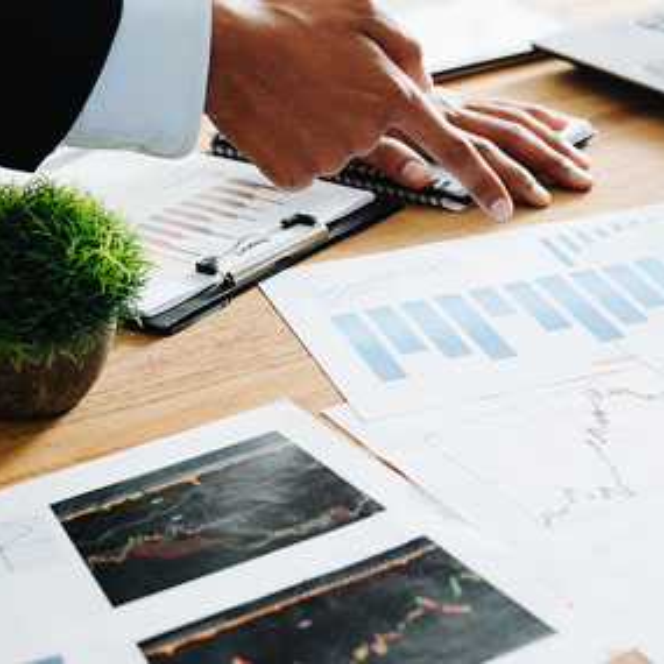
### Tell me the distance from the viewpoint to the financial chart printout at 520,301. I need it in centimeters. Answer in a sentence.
The depth is 96.1 cm.

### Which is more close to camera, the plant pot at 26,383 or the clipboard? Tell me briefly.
Should be the plant pot.

